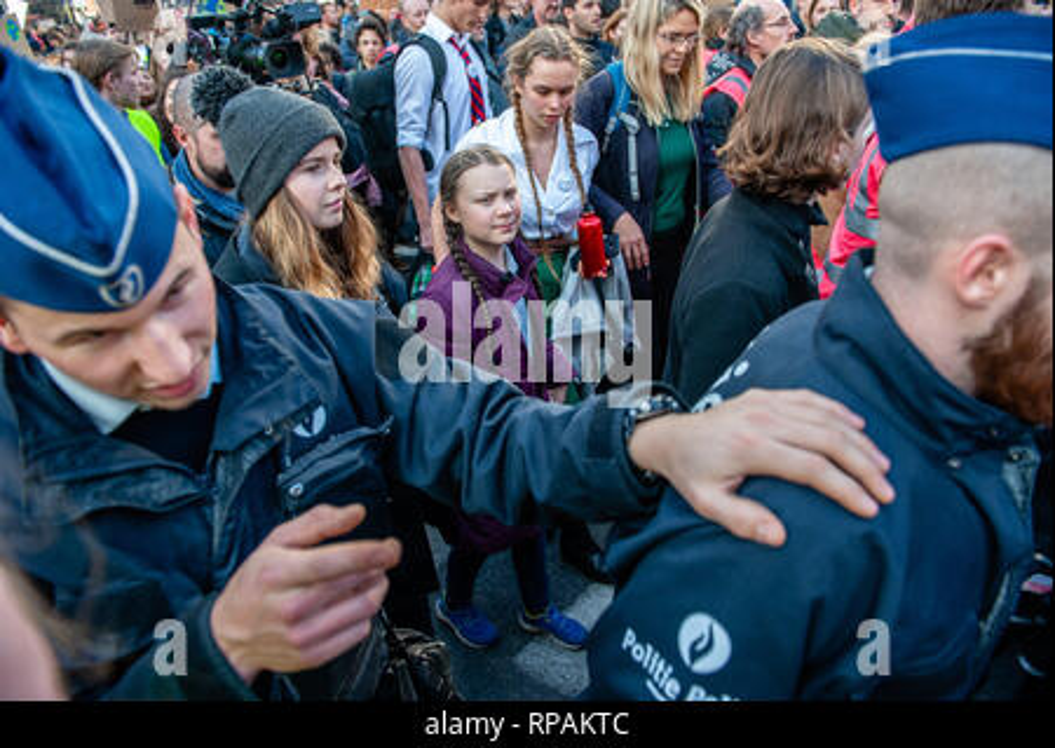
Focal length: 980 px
Question: i wonder if the person in dark winter coat located at column 317, row 263 is wider than 0.59 feet
(yes/no)
Answer: Yes

Question: The red water bottle width? Reply in plain English.
Answer: Somewhere near 0.2 feet.

Question: Estimate the girl with braided hair located at column 549, row 184's real width, not how big it looks in the image. Reply in plain English.
Answer: Something like 1.3 feet.

Question: Identify whichever of the red water bottle and the person in dark winter coat located at column 317, row 263 lies farther from the camera. Reply in plain English.
Answer: The red water bottle.

Question: Give the depth of the blue sneaker located at column 556, row 627 relative to the camera. Reply in plain English.
Answer: The camera is 8.3 feet from the blue sneaker located at column 556, row 627.

